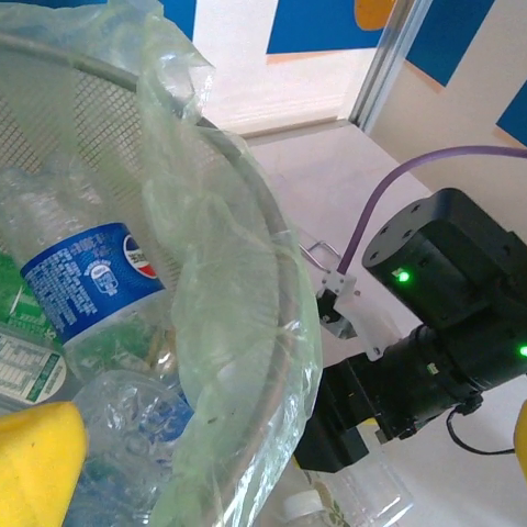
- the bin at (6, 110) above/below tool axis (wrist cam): up: 5 centimetres
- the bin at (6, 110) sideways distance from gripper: left: 15 centimetres
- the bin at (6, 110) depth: 22 centimetres
